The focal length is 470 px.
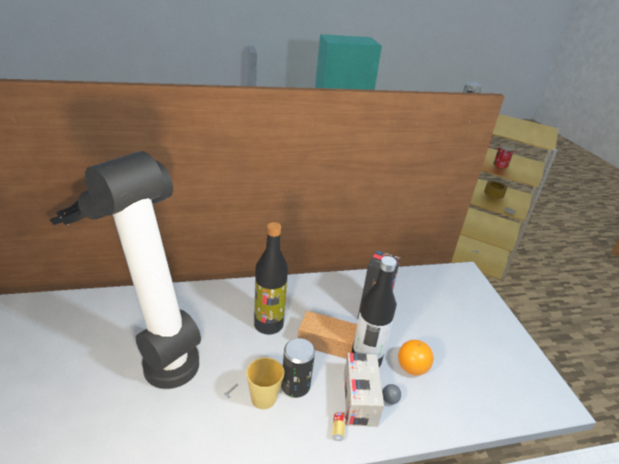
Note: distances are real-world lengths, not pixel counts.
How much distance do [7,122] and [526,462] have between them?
121.7 centimetres

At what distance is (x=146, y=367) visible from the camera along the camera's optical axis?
1029 millimetres

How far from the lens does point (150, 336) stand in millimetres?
970

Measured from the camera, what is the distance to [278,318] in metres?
1.158

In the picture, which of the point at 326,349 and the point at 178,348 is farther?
the point at 326,349

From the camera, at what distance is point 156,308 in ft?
3.112

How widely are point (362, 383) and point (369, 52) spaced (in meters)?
2.106

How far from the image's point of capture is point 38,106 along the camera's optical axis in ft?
3.585

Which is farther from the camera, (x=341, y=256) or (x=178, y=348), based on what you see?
(x=341, y=256)

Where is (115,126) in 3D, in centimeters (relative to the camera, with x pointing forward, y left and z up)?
(115.3, 47.0, 25.6)

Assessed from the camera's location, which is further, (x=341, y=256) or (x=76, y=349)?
(x=341, y=256)

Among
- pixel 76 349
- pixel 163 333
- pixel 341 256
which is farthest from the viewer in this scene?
pixel 341 256

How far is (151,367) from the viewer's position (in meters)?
1.013

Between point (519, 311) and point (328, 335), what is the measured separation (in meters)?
1.564

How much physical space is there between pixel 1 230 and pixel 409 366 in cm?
108.8

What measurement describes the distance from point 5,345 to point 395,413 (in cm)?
88.2

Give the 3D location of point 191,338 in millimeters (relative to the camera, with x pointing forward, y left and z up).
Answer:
(1013, 249, -226)

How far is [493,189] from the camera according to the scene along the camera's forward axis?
2417 millimetres

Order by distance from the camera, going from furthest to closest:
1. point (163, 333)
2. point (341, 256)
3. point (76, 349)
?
point (341, 256), point (76, 349), point (163, 333)

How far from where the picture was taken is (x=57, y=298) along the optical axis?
1223mm

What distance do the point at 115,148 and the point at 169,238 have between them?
0.303 m

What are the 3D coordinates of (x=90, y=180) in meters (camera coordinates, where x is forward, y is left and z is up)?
(0.841, 0.385, 0.091)

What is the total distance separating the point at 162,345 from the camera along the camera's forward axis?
0.968m
